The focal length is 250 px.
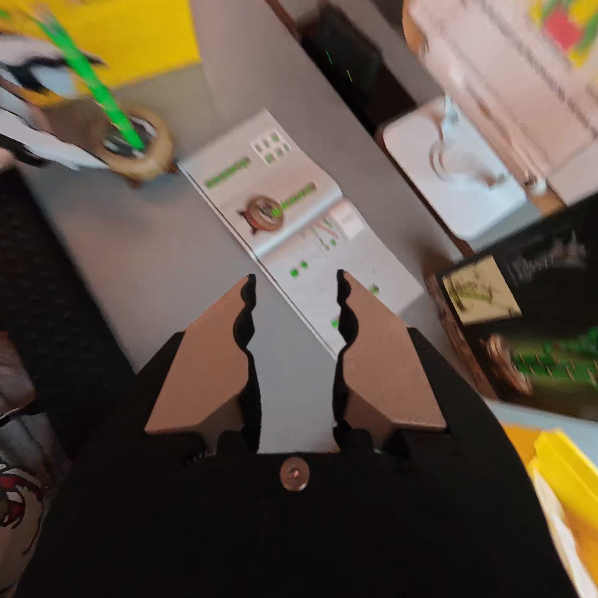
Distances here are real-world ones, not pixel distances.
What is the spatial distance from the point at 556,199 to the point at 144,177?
1.633 feet

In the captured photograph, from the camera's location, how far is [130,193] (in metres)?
0.378

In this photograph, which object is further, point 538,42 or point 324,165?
point 324,165

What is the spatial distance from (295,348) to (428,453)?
0.991 feet

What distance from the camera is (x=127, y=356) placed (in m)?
0.337

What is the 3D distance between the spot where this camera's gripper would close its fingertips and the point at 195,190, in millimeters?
322

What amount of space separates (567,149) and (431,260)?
0.181m

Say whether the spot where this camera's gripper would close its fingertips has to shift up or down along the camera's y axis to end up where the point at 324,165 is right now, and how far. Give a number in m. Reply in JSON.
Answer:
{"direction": "up", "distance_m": 0.206}

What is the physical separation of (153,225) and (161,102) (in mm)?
213

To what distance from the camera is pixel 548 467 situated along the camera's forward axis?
0.299 m

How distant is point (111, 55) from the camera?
36.9cm

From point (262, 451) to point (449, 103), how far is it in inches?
22.52

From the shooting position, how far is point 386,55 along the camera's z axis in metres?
0.461

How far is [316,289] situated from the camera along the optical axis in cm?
37.2

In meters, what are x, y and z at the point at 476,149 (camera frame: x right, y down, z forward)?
(0.303, -0.256, 0.430)

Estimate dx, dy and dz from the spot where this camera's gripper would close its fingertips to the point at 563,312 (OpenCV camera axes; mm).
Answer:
(239, 26, 72)

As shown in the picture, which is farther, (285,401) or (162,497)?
(285,401)

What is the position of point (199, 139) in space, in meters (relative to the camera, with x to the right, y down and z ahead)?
(-0.160, -0.256, 0.402)

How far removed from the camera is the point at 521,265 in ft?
0.803

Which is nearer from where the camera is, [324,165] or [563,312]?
[563,312]

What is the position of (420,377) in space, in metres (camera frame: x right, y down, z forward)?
(0.036, 0.023, 0.075)

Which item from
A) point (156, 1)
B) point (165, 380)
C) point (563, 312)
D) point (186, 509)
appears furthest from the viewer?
point (156, 1)

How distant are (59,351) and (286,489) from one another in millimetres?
397

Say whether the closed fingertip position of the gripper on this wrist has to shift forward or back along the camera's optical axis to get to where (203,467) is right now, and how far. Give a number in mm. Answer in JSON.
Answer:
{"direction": "back", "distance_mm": 102}

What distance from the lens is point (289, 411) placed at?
33.8 cm

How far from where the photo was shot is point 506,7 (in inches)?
9.39

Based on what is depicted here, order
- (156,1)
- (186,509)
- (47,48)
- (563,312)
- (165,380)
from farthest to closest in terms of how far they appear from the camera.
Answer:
(156,1) > (47,48) > (563,312) > (165,380) > (186,509)
